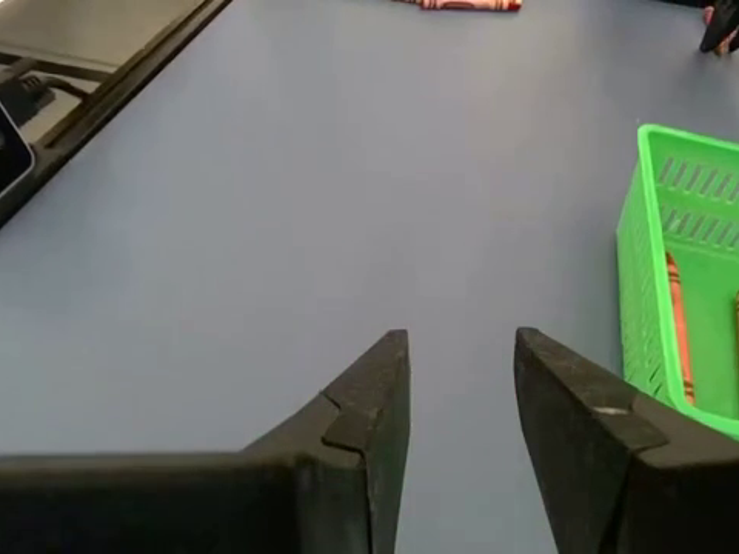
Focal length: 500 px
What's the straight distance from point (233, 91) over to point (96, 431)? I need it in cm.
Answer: Approx. 22.5 centimetres.
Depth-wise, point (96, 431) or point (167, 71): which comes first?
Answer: Point (96, 431).
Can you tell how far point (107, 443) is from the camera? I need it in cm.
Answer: Approx. 18.1 centimetres.
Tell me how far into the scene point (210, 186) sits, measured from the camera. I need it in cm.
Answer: Approx. 26.9 centimetres.
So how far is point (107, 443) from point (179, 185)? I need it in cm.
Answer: Approx. 13.7 centimetres.
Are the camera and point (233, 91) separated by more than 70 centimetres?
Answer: No.
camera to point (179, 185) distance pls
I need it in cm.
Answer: Approx. 26.9 centimetres.
